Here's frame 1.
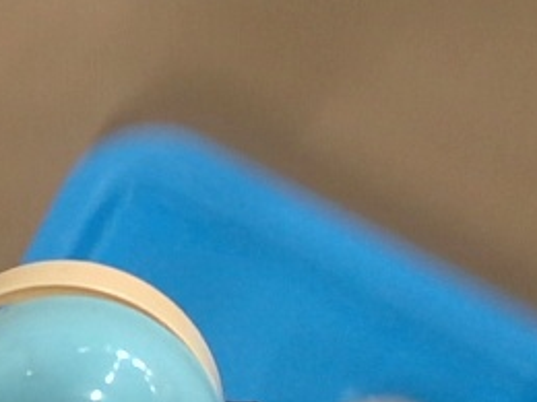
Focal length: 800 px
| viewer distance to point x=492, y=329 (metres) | 0.319 |
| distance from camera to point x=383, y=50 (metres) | 0.323 |
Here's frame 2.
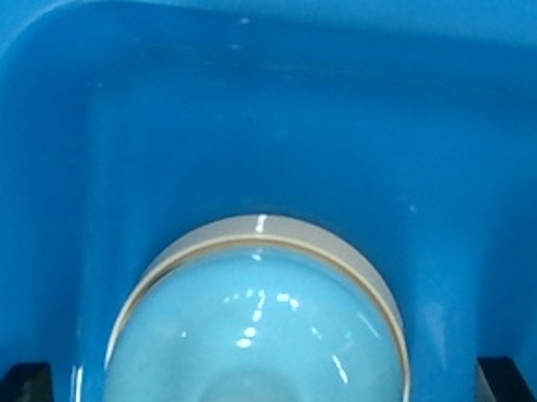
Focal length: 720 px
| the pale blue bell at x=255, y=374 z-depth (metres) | 0.126 |
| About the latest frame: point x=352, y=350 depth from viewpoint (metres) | 0.129 |
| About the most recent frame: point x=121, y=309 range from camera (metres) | 0.152 |
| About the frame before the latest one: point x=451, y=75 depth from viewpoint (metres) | 0.331 |
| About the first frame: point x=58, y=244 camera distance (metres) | 0.290 |
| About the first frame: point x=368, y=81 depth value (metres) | 0.325 |
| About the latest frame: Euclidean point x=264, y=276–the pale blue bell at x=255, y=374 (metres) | 0.017 |
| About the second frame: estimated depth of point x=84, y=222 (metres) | 0.163 |
